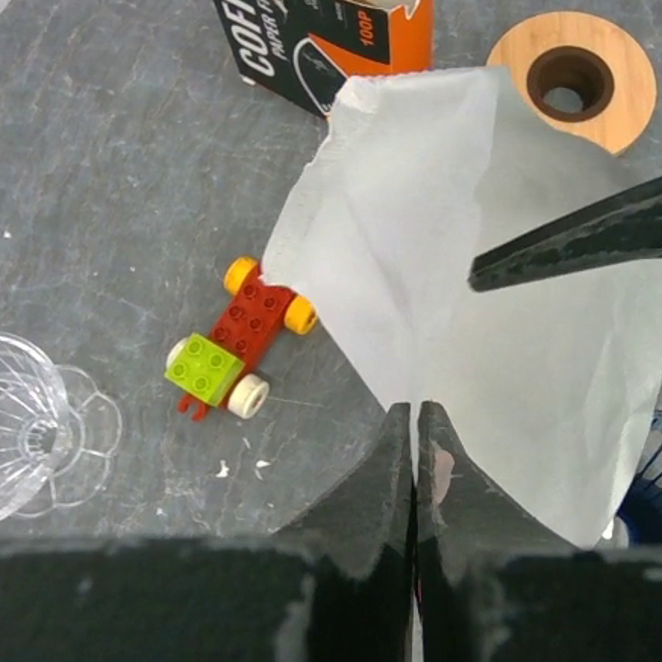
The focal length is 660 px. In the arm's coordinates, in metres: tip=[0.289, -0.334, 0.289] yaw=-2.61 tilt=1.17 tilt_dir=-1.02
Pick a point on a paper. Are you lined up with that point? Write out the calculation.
Paper: at (444, 173)
Spot straight below the gripper: (416, 417)
Offset right in the picture ≈ 0.007 m
Offset up in the picture ≈ 0.038 m
Picture right, in the arm's axes = (cos(yaw), sin(yaw)) = (cos(-2.61), sin(-2.61)) = (-0.862, -0.507)
Picture up, in the arm's axes = (-sin(yaw), cos(yaw)) = (0.507, -0.862)
Move = offset right × picture right + offset up × picture up = 0.007 × (-0.862, -0.507) + 0.038 × (0.507, -0.862) = (0.013, -0.036) m
Target = tip + move = (0.289, -0.334) + (0.013, -0.036) = (0.302, -0.370) m
Distance to move = √(0.013² + (-0.036)²) = 0.038 m
Lined up (within 0.02 m)? 0.038 ≥ 0.02, so no
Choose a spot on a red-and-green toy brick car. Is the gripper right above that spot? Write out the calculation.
Red-and-green toy brick car: at (212, 362)
Spot straight below the gripper: (416, 417)
Offset right in the picture ≈ -0.131 m
Offset up in the picture ≈ 0.070 m
Picture right, in the arm's axes = (cos(yaw), sin(yaw)) = (cos(-2.61), sin(-2.61)) = (-0.862, -0.507)
Picture up, in the arm's axes = (-sin(yaw), cos(yaw)) = (0.507, -0.862)
Move = offset right × picture right + offset up × picture up = -0.131 × (-0.862, -0.507) + 0.070 × (0.507, -0.862) = (0.148, 0.006) m
Target = tip + move = (0.289, -0.334) + (0.148, 0.006) = (0.437, -0.328) m
Distance to move = √(0.148² + 0.006²) = 0.148 m
Lined up (within 0.02 m)? 0.148 ≥ 0.02, so no
